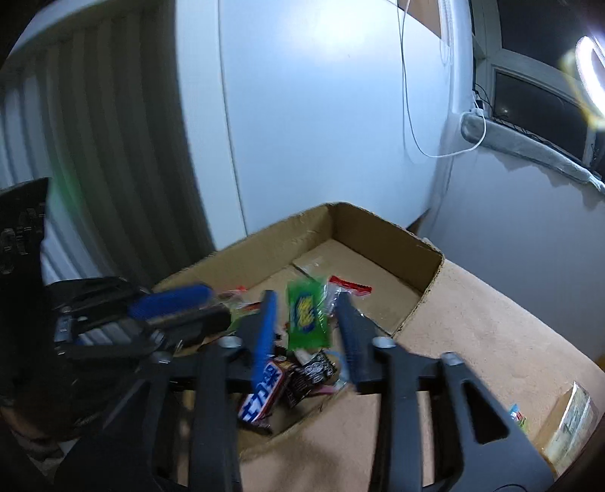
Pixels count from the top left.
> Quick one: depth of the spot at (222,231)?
Depth: 22.4cm.
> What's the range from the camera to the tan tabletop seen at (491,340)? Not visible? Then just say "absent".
It's about 17.9cm away.
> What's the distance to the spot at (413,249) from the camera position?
About 23.7cm from the camera.
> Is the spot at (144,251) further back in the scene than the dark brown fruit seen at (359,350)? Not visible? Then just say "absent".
absent
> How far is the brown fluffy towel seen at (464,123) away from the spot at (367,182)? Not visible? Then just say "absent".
absent
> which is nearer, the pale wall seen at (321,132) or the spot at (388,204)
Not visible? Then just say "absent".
The pale wall seen at (321,132), by the look of it.
